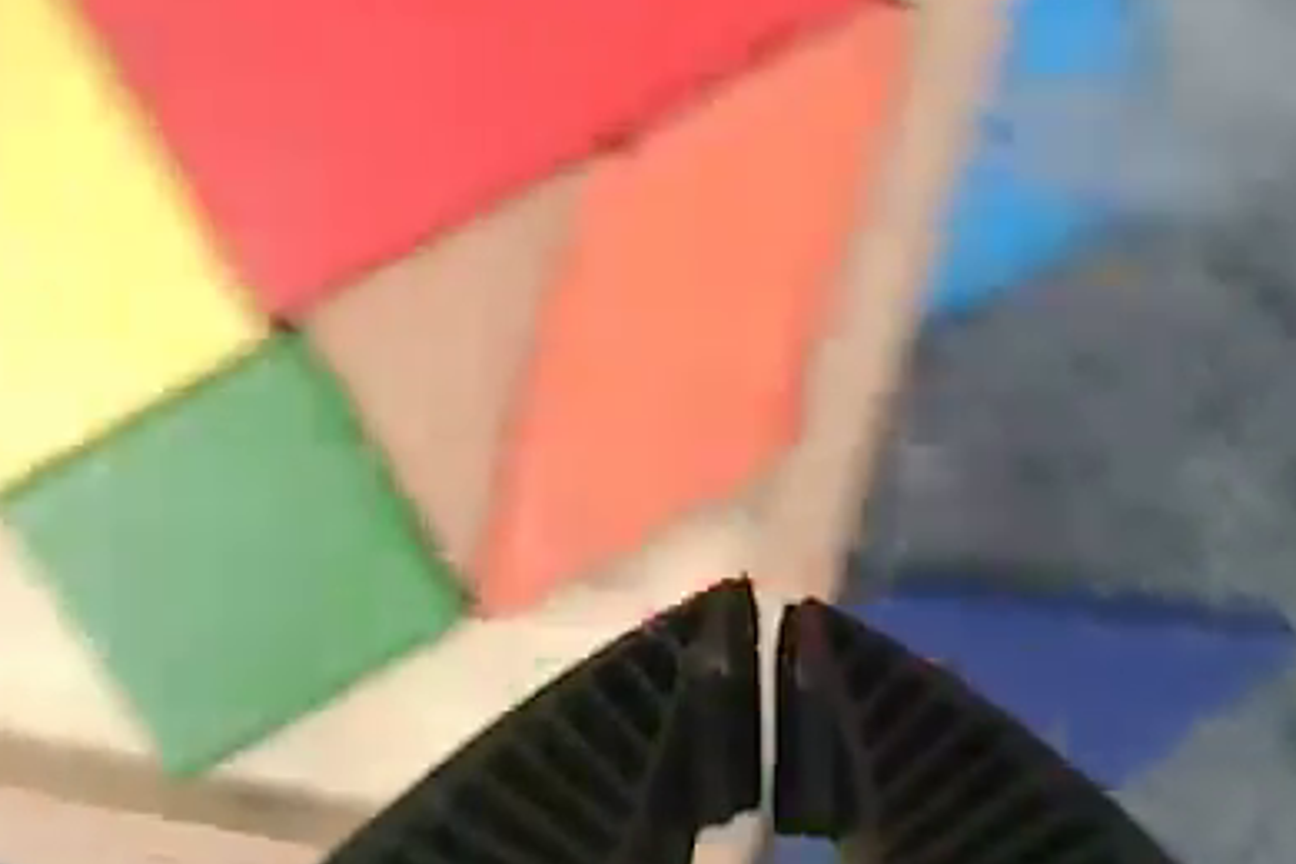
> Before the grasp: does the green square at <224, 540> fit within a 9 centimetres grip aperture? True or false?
True
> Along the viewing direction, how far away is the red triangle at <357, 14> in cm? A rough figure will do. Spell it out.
Fifteen centimetres
